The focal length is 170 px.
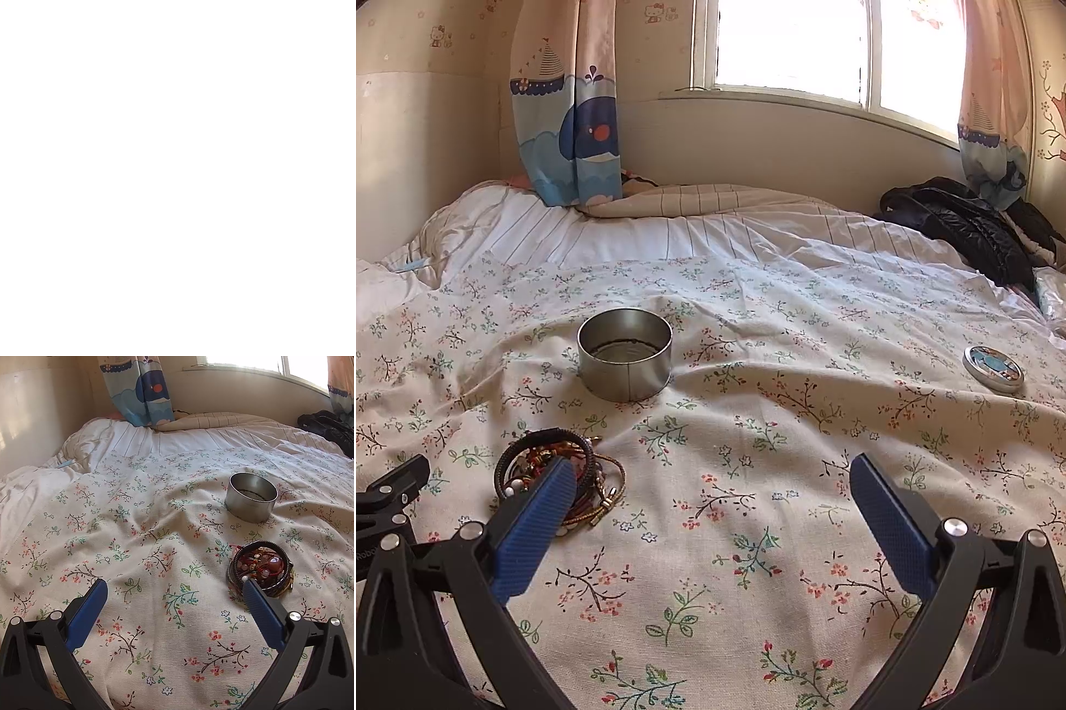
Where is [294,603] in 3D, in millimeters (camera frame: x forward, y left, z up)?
(154, -143, -86)

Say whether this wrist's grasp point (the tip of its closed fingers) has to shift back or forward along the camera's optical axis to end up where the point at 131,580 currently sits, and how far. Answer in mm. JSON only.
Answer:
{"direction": "forward", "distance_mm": 69}

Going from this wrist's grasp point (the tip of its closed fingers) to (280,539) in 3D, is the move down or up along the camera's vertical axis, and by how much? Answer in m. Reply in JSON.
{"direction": "up", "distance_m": 0.025}

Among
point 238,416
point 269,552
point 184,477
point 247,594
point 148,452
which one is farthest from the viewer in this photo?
point 238,416

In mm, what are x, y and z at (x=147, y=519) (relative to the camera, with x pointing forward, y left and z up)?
(317, 57, 26)

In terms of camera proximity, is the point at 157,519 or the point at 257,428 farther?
the point at 257,428

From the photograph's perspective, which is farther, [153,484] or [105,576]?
[153,484]

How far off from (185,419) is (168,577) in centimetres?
91.8

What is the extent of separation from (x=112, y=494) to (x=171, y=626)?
35.0 cm

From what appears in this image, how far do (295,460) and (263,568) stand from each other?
0.496 meters

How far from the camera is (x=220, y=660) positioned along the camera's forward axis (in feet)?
0.377

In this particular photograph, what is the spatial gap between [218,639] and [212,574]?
0.096 metres

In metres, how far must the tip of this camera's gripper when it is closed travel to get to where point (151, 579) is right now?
0.087

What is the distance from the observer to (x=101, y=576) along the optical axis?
216 millimetres

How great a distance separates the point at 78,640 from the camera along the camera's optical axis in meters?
0.061

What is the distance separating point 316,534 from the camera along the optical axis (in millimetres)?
220

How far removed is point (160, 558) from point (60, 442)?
2.859ft

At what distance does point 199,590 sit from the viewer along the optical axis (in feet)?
0.574

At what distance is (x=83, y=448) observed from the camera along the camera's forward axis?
1.798ft

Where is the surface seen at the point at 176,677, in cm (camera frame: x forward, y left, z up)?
(11.0, 0.0, -13.1)

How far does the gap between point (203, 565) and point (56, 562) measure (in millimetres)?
218

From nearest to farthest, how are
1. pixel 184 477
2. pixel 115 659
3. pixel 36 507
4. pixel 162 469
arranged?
pixel 115 659
pixel 36 507
pixel 184 477
pixel 162 469

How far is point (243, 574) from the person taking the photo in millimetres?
189

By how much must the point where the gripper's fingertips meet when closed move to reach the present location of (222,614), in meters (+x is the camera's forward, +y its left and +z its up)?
(0.023, -0.050, -0.049)

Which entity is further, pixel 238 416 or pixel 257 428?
pixel 238 416

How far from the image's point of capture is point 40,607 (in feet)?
0.440

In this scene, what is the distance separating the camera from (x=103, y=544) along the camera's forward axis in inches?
10.23
